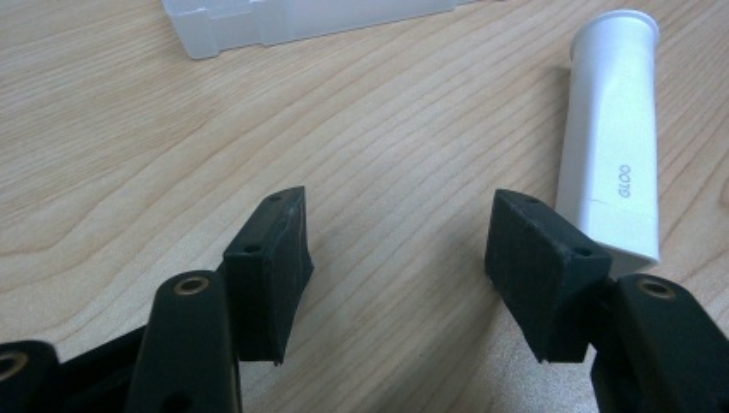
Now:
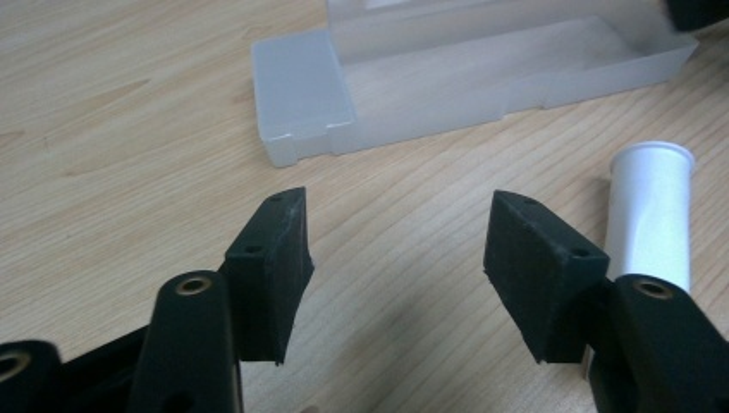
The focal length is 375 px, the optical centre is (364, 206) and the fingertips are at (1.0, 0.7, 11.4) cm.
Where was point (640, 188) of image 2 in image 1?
[603, 59]
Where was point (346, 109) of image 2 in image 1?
out of view
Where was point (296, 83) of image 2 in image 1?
out of view
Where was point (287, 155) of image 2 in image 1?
[205, 41]
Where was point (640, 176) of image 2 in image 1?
[603, 47]
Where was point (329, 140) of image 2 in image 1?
[255, 25]
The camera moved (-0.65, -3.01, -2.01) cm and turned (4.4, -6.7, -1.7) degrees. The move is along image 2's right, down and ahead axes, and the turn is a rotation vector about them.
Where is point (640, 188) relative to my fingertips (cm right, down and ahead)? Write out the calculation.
In image 1: (603, 59)
Lens distortion: small
With the camera's turn undone = (603, 59) rotated by (-4.4, 6.7, 1.7) degrees = (666, 88)
Parallax in y = 88 - 188 = -100 px
Pixels from centre = 88 - 206 = -118 px
Depth = (focal length * move down - pixels from centre * move ahead) / parallax = (375 * (-3.01) - (-118) * (-2.01)) / (-100) = (-1128.75 - 237.18) / (-100) = -1365.93 / (-100) = 13.7 cm
Right of the camera = (x - centre x) * depth / focal length = (640 - 364) * 13.7 / 375 = 10.1 cm
Down from the camera = (y - centre y) * depth / focal length = (188 - 206) * 13.7 / 375 = -0.7 cm
Offset = (right, down, depth) - fingertips = (10.1, -0.7, 13.7) - (1.0, 0.7, 11.4) = (9.1, -1.4, 2.3) cm
Between the fingers? no
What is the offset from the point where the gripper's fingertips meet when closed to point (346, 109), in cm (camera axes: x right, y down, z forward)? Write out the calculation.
In image 1: out of view, so can't triangulate
Estimated depth ≈ 17.1 cm
Right of the camera = (x - centre x) * depth / focal length = (346 - 364) * 17.1 / 375 = -0.8 cm
Down from the camera = (y - centre y) * depth / focal length = (109 - 206) * 17.1 / 375 = -4.4 cm
Offset = (right, down, depth) - fingertips = (-0.8, -4.4, 17.1) - (1.0, 0.7, 11.4) = (-1.8, -5.1, 5.7) cm
Between the fingers? no
